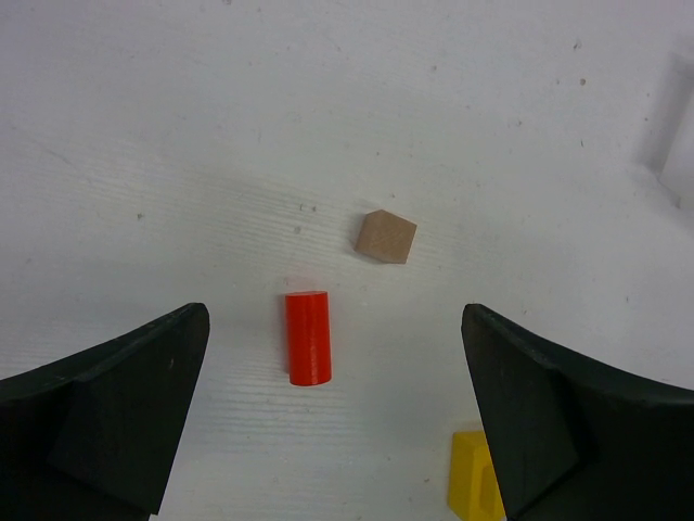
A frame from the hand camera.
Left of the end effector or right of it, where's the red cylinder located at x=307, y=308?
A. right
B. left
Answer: B. left
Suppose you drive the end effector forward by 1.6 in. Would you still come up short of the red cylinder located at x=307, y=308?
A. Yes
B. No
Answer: A. Yes
